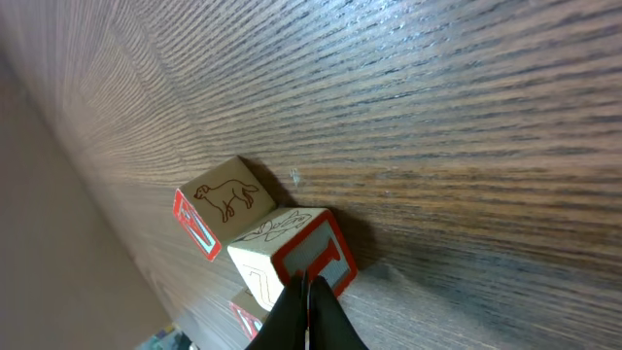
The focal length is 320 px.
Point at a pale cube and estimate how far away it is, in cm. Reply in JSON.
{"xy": [291, 247], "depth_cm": 9.6}
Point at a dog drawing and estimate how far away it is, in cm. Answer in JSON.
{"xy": [222, 193], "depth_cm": 12.6}
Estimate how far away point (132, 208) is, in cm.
38.9
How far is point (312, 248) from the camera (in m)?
0.10
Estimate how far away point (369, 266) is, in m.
0.11
